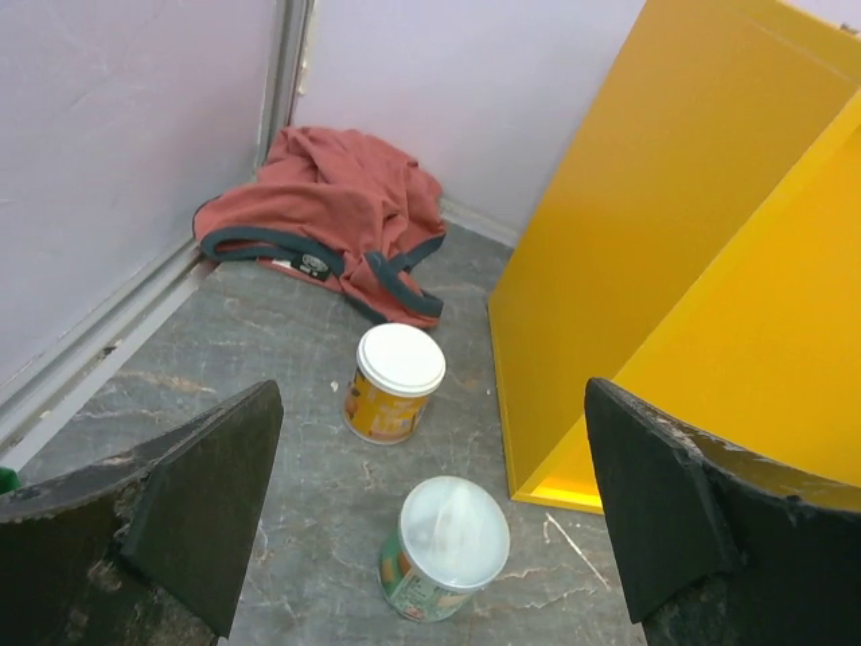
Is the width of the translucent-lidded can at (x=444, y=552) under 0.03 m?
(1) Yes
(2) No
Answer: 2
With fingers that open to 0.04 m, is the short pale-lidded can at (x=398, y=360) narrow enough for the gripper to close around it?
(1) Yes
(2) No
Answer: 2
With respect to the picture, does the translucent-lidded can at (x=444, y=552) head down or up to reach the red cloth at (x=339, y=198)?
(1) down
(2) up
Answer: 2
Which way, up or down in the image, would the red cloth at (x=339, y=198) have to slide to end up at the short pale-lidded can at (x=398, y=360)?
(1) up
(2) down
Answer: 2
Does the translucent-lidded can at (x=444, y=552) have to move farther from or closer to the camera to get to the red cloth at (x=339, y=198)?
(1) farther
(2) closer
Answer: 1
